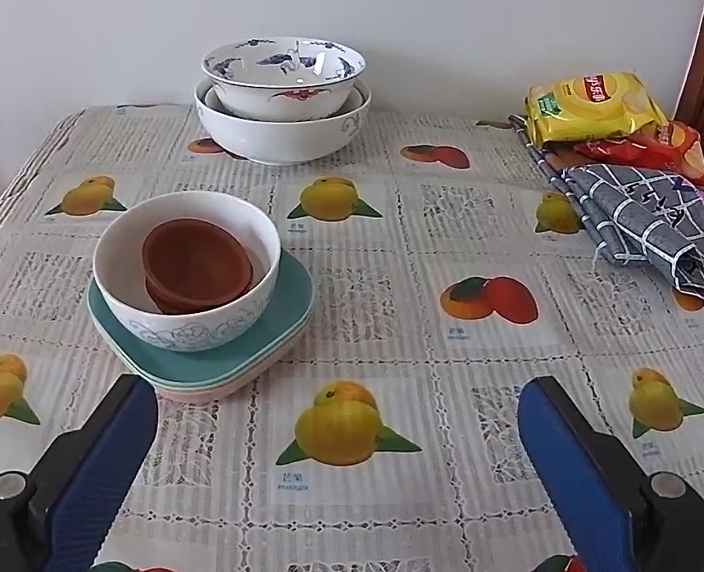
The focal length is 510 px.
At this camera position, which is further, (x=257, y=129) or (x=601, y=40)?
(x=601, y=40)

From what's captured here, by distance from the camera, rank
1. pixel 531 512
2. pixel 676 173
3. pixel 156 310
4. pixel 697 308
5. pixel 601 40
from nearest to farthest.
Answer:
pixel 531 512, pixel 156 310, pixel 697 308, pixel 676 173, pixel 601 40

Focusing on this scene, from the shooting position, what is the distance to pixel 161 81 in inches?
23.82

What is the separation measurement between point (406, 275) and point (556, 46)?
47.0 centimetres

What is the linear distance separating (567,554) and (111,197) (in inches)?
19.32

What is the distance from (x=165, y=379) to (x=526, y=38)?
0.638 metres

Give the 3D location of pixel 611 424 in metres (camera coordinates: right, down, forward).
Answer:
(0.188, 0.104, 0.324)

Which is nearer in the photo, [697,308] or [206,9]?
[697,308]

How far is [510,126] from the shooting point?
674 mm

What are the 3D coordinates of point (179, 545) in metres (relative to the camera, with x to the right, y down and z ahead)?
(-0.092, 0.144, 0.240)

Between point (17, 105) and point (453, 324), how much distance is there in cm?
66.7

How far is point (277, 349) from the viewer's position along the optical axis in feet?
1.031

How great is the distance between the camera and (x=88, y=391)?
0.304 m

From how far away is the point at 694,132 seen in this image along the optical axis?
0.561 metres

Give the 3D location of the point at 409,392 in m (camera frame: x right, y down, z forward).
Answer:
(0.039, 0.072, 0.337)

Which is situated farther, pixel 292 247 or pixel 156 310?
pixel 292 247

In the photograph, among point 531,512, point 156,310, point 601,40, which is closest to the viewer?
point 531,512

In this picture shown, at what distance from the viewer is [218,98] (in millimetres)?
520

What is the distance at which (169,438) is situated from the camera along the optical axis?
28.9 centimetres

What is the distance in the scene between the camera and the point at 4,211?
1.402 ft

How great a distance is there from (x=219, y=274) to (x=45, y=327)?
154mm

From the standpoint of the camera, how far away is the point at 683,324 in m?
0.405

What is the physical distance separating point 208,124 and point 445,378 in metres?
0.341
